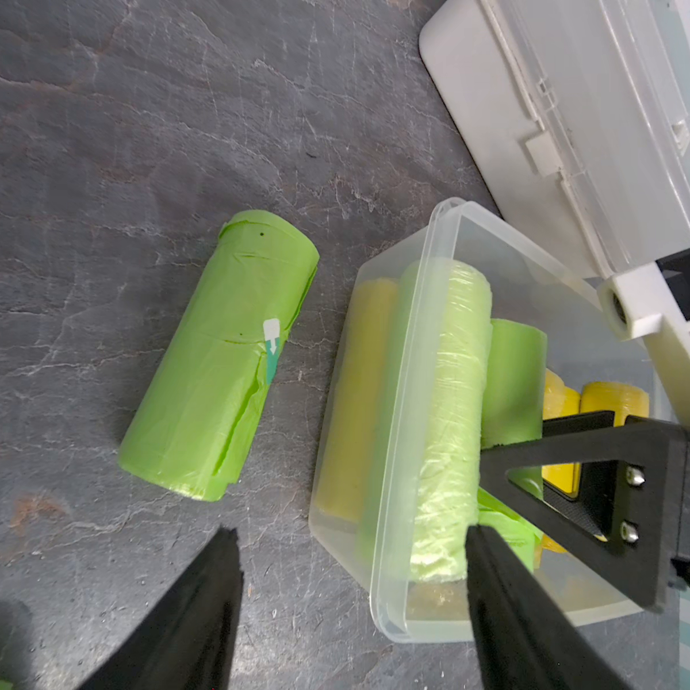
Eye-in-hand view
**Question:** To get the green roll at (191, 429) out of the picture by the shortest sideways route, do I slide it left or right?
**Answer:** left

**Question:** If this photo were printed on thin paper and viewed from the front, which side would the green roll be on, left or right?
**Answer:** left

